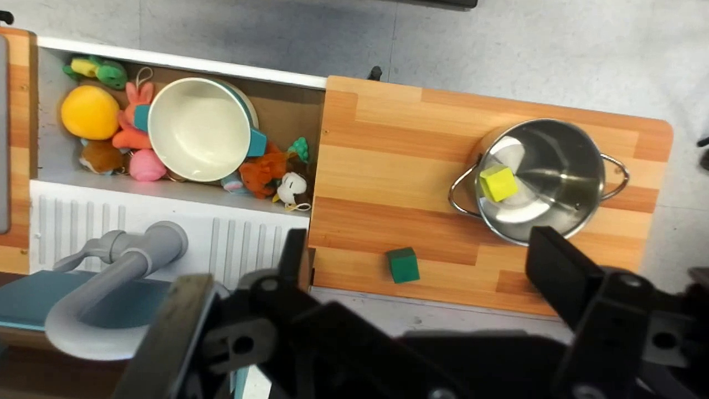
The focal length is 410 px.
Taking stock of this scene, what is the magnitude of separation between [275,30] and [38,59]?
609 millimetres

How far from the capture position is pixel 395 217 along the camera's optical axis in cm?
48.4

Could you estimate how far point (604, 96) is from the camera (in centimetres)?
104.4

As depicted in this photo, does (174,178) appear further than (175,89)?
Yes

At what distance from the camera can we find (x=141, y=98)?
1.752ft

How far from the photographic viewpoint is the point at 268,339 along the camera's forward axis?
4.48 inches

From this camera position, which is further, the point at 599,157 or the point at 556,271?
the point at 599,157

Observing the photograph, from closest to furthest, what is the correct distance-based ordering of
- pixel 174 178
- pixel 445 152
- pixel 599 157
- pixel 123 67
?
pixel 599 157, pixel 445 152, pixel 123 67, pixel 174 178

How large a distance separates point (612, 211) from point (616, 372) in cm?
48.2

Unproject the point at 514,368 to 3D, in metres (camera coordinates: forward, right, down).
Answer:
(0.085, 0.033, 0.035)

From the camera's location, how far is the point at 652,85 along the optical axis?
3.430 feet

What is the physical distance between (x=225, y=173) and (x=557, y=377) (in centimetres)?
50.7

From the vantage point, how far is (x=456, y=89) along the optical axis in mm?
1034

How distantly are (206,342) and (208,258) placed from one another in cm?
43.2

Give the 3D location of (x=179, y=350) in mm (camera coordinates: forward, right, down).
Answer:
(86, -37, 32)

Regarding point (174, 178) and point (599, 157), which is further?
point (174, 178)

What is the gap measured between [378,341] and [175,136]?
1.714 ft

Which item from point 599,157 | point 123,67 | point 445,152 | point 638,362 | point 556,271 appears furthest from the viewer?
point 123,67

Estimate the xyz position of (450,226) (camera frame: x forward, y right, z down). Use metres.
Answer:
(0.485, 0.115, 0.031)

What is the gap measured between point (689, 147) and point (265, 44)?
1152 mm

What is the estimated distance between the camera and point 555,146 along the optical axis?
435 mm

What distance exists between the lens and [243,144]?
1.743 feet

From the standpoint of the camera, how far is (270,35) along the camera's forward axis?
3.267 ft
